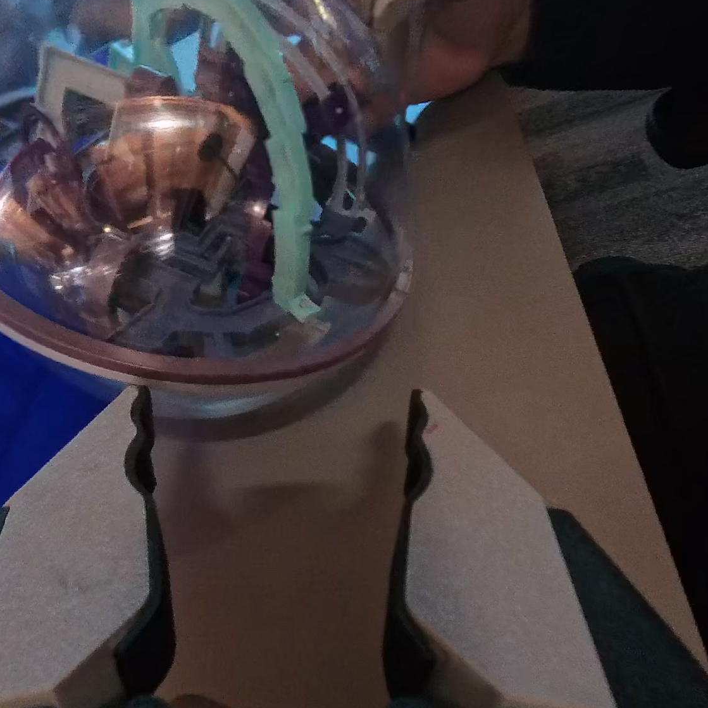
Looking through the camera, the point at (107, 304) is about 12.5 centimetres away.
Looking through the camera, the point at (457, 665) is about 6.2 centimetres away.
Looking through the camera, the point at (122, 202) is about 12.8 centimetres away.
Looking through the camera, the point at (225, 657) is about 15.4 centimetres away.
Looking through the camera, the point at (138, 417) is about 10.9 centimetres away.
